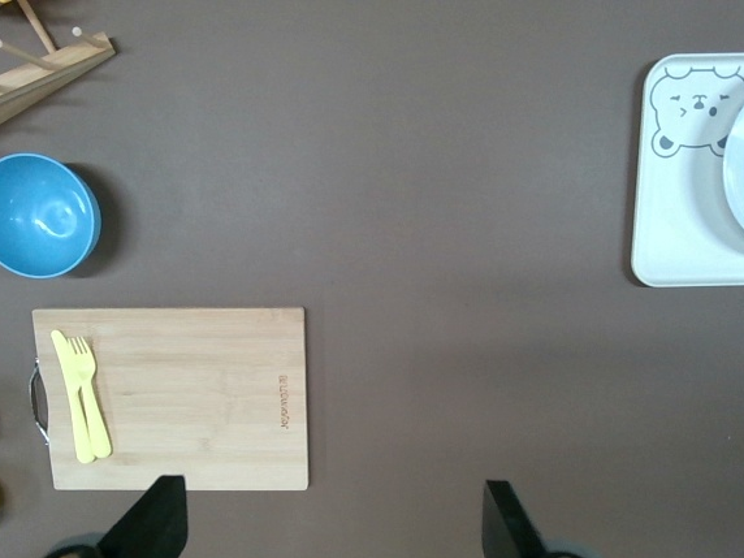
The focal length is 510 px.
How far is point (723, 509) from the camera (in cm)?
67.6
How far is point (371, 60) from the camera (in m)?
0.573
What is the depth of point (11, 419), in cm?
64.0
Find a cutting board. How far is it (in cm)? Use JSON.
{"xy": [199, 386], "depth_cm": 62.3}
